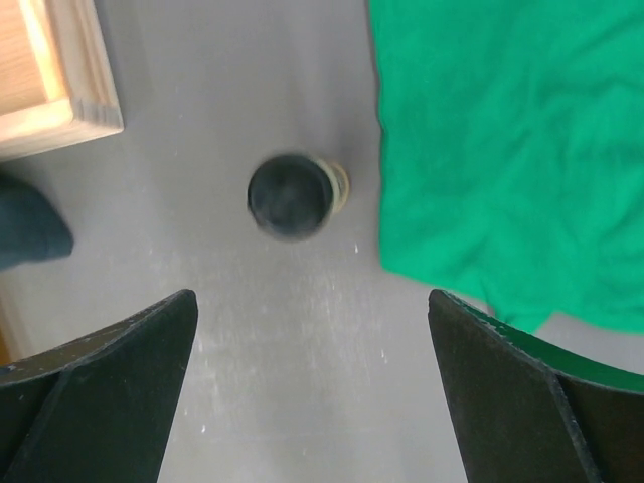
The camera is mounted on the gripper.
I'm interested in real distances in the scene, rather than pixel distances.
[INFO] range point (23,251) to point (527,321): 14.4in
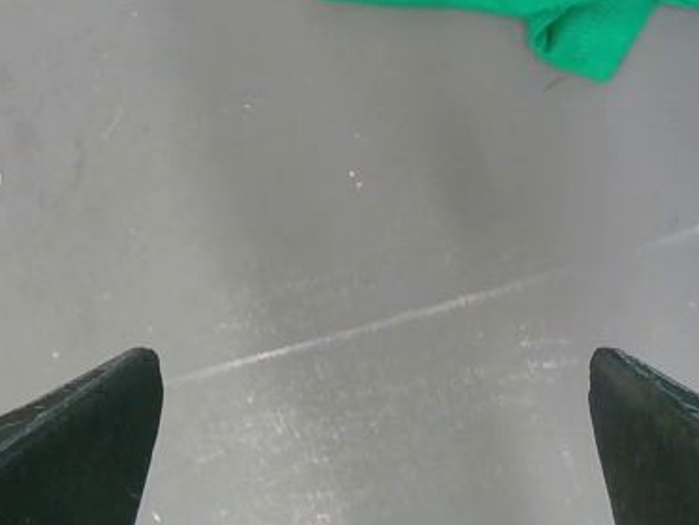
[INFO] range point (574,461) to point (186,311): 7.0in
